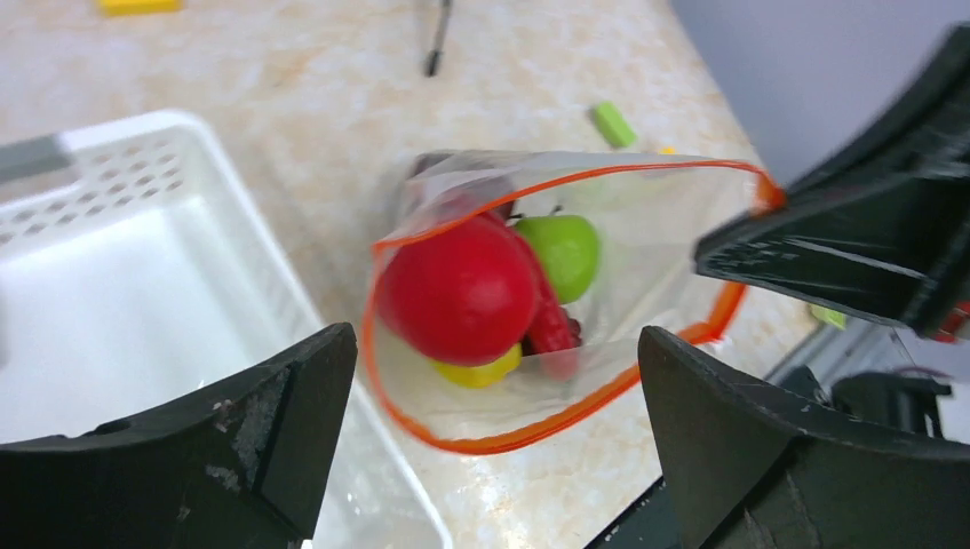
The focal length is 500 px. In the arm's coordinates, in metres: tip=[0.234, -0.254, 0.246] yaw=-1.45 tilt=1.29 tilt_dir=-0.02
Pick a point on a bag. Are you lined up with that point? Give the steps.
Bag: at (469, 422)
Going straight down, the gripper lands at: (353, 416)
Gap right in the image ≈ 0.086 m
Gap up in the image ≈ 0.000 m
Image right, in the arm's axes = (cos(yaw), sin(yaw)) = (cos(-1.45), sin(-1.45)) = (0.121, -0.993)
Image up, in the arm's axes = (-sin(yaw), cos(yaw)) = (0.993, 0.121)
Move = gap right · image right + gap up · image up = 0.086 · (0.121, -0.993) + 0.000 · (0.993, 0.121) = (0.010, -0.085) m
New position = tip + move = (0.234, -0.254) + (0.010, -0.085) = (0.244, -0.339) m
Length of the move = √(0.010² + (-0.085)²) = 0.086 m
Lined up (within 0.02 m)? 0.086 ≥ 0.02, so no
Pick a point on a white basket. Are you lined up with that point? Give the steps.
White basket: at (152, 296)
Going straight down, the gripper lands at: (353, 416)
Gap right in the image ≈ -0.133 m
Gap up in the image ≈ 0.067 m
Image right, in the arm's axes = (cos(yaw), sin(yaw)) = (cos(-1.45), sin(-1.45)) = (0.121, -0.993)
Image up, in the arm's axes = (-sin(yaw), cos(yaw)) = (0.993, 0.121)
Move = gap right · image right + gap up · image up = -0.133 · (0.121, -0.993) + 0.067 · (0.993, 0.121) = (0.050, 0.140) m
New position = tip + move = (0.234, -0.254) + (0.050, 0.140) = (0.284, -0.114) m
Length of the move = √(0.050² + 0.140²) = 0.149 m
Lined up (within 0.02 m)? 0.149 ≥ 0.02, so no
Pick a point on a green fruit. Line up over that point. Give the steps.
Green fruit: at (561, 235)
Going straight down, the gripper lands at: (353, 416)
Gap right in the image ≈ 0.130 m
Gap up in the image ≈ 0.134 m
Image right, in the arm's axes = (cos(yaw), sin(yaw)) = (cos(-1.45), sin(-1.45)) = (0.121, -0.993)
Image up, in the arm's axes = (-sin(yaw), cos(yaw)) = (0.993, 0.121)
Move = gap right · image right + gap up · image up = 0.130 · (0.121, -0.993) + 0.134 · (0.993, 0.121) = (0.149, -0.113) m
New position = tip + move = (0.234, -0.254) + (0.149, -0.113) = (0.383, -0.367) m
Length of the move = √(0.149² + (-0.113)²) = 0.187 m
Lined up before moving (within 0.02 m)? 0.187 ≥ 0.02, so no
